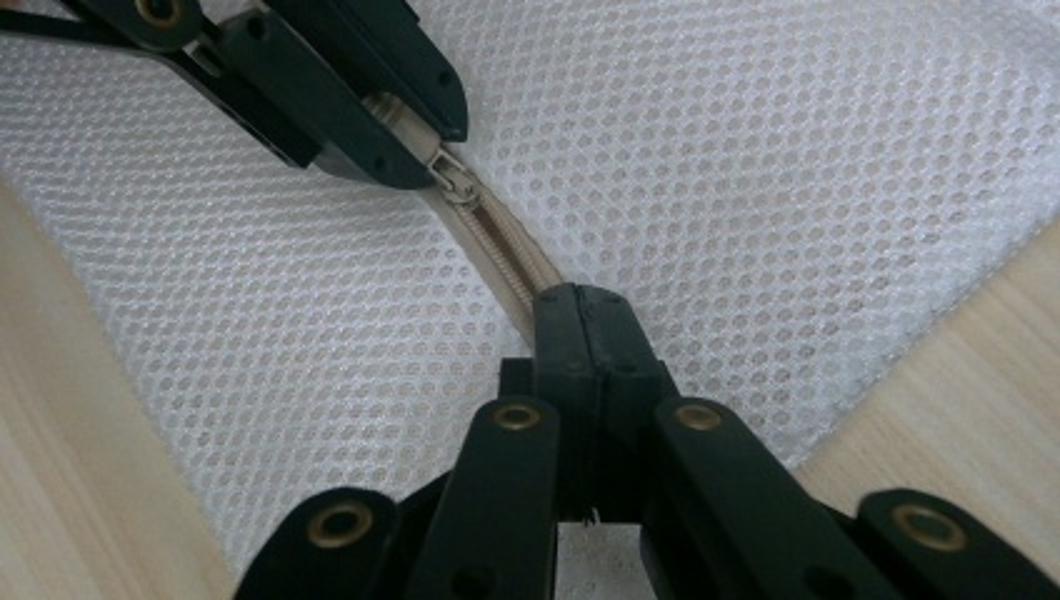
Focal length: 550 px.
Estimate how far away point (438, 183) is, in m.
0.121
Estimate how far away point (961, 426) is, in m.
0.103
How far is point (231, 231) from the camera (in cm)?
12.9
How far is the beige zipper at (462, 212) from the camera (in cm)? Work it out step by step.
Actual size ≈ 1.2 cm
Opposite edges: (446, 224), (491, 192)
Size in pixels = √((491 - 446)² + (224 - 192)²) = 55 px
Distance from the camera = focal length · actual size / size in pixels = 550 · 1.2 / 55 = 12.0 cm
